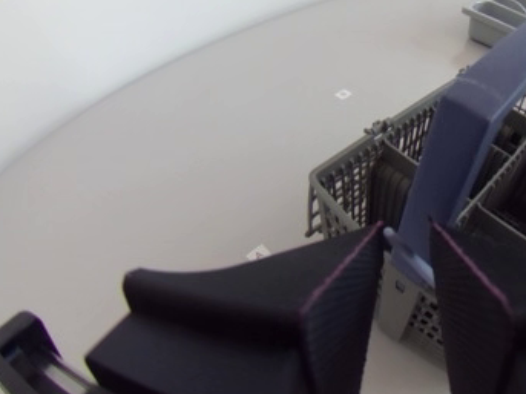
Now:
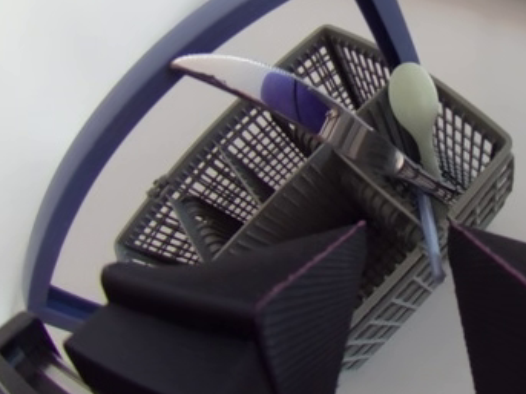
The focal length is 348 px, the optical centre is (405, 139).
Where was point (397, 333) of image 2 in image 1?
hidden
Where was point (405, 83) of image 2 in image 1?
out of view
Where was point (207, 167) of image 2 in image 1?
[407, 119]
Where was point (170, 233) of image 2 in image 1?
[355, 165]
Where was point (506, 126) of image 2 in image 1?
out of view
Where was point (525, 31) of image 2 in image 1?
out of view
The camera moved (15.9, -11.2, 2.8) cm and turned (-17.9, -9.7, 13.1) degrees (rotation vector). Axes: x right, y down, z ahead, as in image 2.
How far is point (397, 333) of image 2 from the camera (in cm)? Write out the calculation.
Same point in image 1: hidden, so can't triangulate
Estimated depth ≈ 22.7 cm
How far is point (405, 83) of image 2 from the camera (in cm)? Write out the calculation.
Same point in image 1: out of view, so can't triangulate
Estimated depth ≈ 16.9 cm
